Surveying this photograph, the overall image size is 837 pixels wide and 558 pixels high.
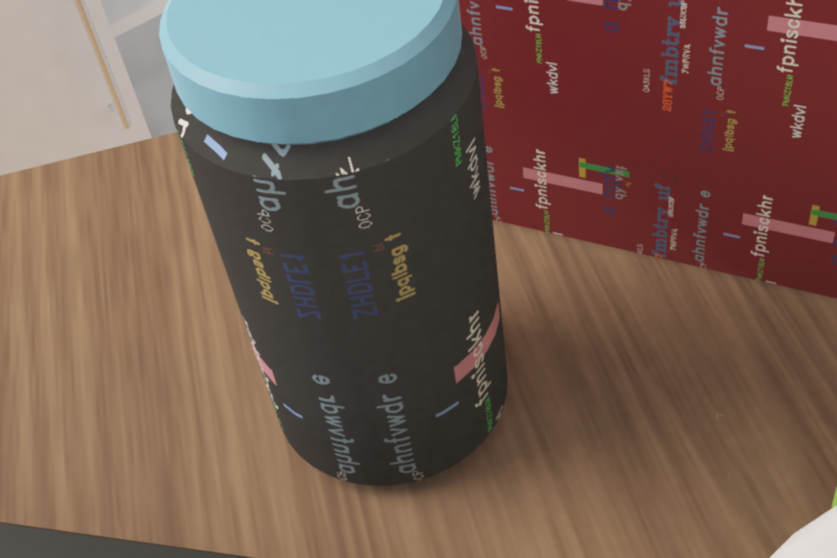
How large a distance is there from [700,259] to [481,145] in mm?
122

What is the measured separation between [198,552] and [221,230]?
7.3 cm

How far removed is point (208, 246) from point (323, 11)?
171mm

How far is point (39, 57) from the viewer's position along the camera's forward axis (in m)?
1.133

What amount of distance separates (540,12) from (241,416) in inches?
5.62

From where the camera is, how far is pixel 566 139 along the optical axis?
0.337m

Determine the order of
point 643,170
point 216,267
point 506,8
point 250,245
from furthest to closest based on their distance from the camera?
point 216,267 → point 643,170 → point 506,8 → point 250,245

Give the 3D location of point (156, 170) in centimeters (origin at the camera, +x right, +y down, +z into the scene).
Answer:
(-9.5, -3.9, 41.4)

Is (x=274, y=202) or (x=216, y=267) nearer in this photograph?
(x=274, y=202)

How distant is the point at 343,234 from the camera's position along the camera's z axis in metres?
0.236

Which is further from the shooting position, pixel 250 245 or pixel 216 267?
pixel 216 267

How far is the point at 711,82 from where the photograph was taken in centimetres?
30.0

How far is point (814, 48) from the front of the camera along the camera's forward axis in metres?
0.280

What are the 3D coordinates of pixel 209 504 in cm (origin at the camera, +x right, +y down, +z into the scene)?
(-5.8, 6.2, 31.5)

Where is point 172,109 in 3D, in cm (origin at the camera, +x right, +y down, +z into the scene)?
(-5.3, -3.6, 24.4)

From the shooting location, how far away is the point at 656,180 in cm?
33.3

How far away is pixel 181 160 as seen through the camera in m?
0.416

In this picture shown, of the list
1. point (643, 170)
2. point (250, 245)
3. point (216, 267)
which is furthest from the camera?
point (216, 267)

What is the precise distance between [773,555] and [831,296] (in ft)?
0.719

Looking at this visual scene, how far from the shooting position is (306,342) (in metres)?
0.264

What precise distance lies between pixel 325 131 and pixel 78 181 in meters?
0.223

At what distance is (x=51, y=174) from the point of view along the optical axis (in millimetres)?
420
